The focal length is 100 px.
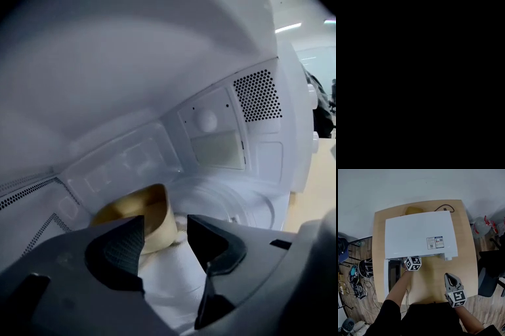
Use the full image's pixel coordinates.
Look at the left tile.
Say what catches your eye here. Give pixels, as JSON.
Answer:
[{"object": "container", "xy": [138, 208]}, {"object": "glass turntable", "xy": [236, 201]}]

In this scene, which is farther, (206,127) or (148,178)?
(148,178)

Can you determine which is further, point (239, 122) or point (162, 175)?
point (162, 175)

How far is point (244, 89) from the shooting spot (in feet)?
0.310

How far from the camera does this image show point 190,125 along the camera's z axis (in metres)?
0.217

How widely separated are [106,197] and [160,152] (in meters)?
0.208

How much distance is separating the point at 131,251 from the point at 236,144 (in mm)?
201

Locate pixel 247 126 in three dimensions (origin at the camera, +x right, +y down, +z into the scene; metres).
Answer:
(0.118, -0.062, 0.119)

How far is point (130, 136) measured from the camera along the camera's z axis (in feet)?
0.848

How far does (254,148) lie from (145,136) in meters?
0.264

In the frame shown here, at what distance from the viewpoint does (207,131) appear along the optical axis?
0.613 ft

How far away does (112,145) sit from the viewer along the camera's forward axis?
0.234 metres

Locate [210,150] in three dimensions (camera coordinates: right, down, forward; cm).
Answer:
(9.1, -3.7, 20.3)

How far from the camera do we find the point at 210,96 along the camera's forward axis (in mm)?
142

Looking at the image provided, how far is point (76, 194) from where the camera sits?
0.612ft

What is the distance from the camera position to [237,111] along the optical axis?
0.397 ft

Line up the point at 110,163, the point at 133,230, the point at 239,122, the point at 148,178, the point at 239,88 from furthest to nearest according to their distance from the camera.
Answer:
the point at 148,178
the point at 110,163
the point at 239,122
the point at 239,88
the point at 133,230
